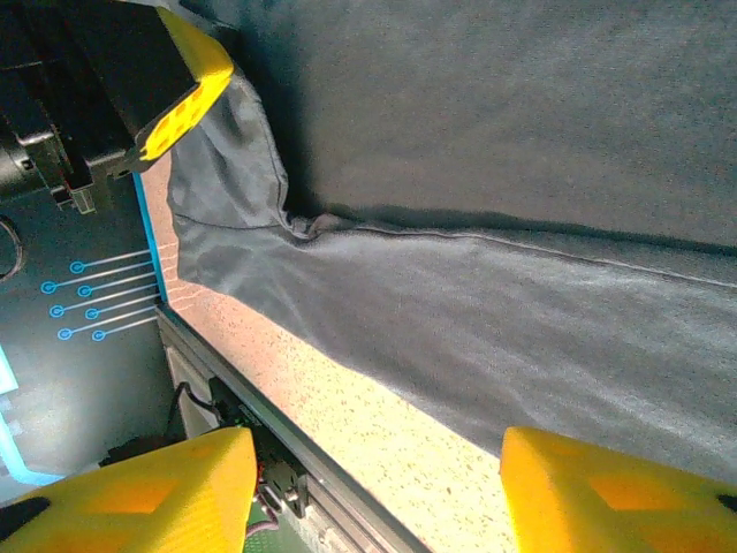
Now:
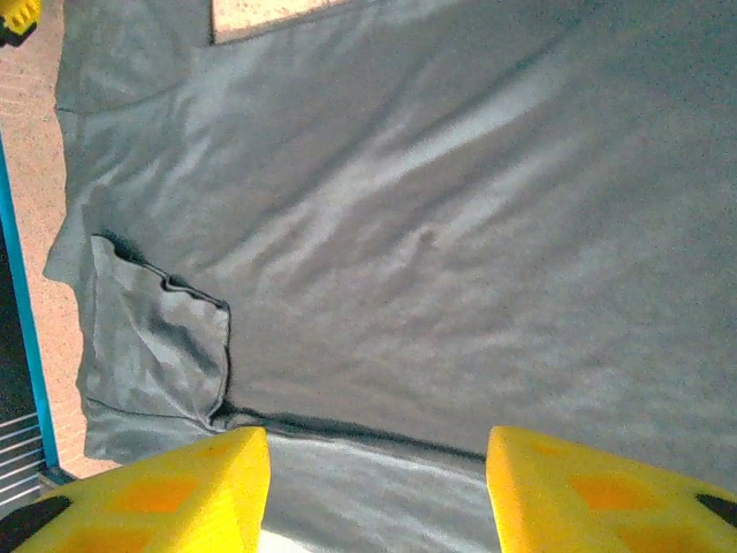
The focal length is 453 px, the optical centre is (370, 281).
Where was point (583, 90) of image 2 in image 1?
out of view
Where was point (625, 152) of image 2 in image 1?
out of view
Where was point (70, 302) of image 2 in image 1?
hidden
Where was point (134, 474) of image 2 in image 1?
on the gripper
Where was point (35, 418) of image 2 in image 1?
[148, 255]
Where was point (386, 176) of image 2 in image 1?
out of view
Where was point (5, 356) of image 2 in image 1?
[117, 190]
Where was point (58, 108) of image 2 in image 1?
out of view
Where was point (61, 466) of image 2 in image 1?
[170, 303]
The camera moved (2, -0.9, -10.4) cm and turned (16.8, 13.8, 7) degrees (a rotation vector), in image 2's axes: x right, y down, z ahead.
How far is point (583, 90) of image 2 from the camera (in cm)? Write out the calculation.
Same point in image 1: out of view, so can't triangulate
Depth by eye ≈ 20.1 cm
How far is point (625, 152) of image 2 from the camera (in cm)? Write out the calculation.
Same point in image 1: out of view, so can't triangulate
Depth by eye ≈ 19.5 cm
